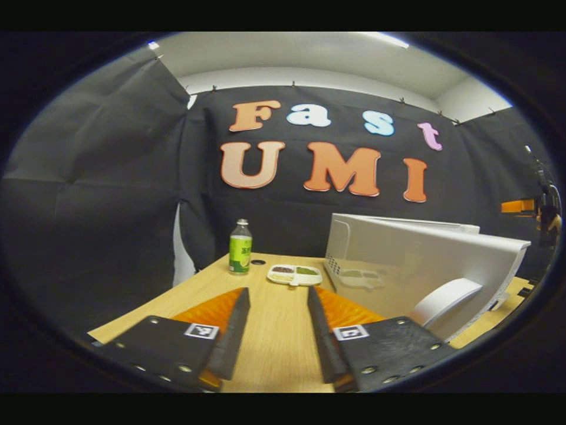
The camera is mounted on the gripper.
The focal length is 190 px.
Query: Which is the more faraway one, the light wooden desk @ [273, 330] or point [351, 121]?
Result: point [351, 121]
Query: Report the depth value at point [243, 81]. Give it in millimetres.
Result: approx. 1012 mm
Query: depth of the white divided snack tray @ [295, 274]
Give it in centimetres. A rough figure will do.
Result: approx. 57 cm
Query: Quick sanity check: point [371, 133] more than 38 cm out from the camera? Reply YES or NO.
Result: YES
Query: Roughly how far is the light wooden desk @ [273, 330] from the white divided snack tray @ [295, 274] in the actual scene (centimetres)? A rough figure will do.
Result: approx. 31 cm
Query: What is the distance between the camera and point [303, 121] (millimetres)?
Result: approx. 887 mm
